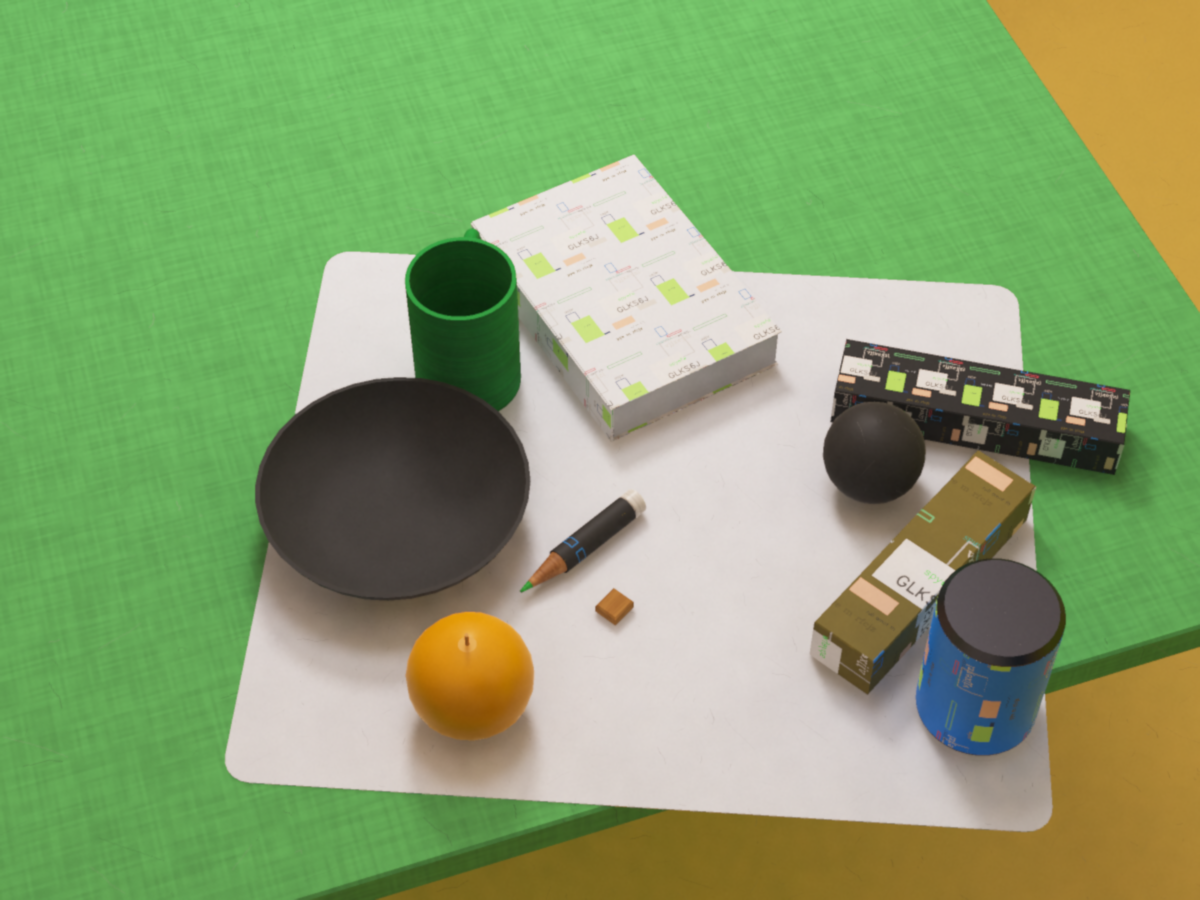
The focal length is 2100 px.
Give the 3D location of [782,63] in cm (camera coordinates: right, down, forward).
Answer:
(14.3, -30.3, 164.5)

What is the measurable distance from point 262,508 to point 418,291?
0.18 meters

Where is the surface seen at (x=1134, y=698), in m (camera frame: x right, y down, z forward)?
(0.531, 0.247, 2.085)

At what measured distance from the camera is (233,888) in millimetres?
1216

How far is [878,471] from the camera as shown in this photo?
1.34m

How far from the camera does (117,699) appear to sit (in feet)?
4.24

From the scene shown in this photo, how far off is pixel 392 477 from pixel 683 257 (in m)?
0.26

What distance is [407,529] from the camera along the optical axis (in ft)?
4.48

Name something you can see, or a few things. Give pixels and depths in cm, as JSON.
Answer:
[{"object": "box", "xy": [919, 570], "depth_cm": 130.5}, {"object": "ball", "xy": [874, 452], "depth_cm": 133.4}]

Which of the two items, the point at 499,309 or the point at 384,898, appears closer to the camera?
the point at 499,309

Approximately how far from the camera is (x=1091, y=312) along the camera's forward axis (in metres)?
1.49

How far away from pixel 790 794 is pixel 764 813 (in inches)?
0.81

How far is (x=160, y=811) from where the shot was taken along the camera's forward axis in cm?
124.7

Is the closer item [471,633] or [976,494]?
[471,633]

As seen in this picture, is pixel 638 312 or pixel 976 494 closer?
pixel 976 494

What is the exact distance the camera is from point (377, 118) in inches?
63.30

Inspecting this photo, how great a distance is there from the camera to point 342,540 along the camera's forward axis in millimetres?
1360

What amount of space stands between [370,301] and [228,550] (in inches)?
9.00
